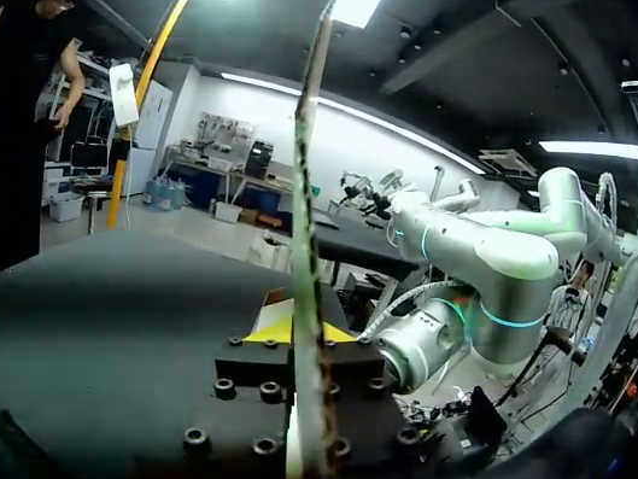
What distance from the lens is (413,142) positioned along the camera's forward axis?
482.3 centimetres

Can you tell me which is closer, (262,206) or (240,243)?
(240,243)

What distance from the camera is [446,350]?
33.1 centimetres

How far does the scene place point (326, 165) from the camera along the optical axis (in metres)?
4.632

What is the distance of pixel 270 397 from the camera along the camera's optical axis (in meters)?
0.065

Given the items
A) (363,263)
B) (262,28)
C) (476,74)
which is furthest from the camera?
(262,28)

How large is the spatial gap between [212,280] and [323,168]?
435.9cm

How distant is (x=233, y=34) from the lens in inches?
120.20

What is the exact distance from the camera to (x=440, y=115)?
4398 mm

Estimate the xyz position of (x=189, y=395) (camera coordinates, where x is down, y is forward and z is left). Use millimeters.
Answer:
(189, 233, 148)

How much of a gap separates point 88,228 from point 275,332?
189.6 centimetres

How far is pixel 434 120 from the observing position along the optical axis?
4427 mm

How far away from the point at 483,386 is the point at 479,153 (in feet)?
14.832

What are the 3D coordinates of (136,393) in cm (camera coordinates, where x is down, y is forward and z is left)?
(18.2, 19.4, 20.1)

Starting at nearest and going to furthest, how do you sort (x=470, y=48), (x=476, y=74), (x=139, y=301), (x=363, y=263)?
1. (x=139, y=301)
2. (x=363, y=263)
3. (x=470, y=48)
4. (x=476, y=74)

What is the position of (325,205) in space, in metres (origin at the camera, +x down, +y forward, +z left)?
(-0.636, 4.774, -0.116)

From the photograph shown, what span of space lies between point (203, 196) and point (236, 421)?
445.9cm

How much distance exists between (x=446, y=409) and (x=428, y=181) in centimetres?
472.2

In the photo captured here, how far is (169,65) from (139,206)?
2828 mm

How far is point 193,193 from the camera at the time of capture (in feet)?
12.973

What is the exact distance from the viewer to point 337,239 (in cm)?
138.2

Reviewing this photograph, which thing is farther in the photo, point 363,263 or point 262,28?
point 262,28

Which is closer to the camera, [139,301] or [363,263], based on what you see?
[139,301]
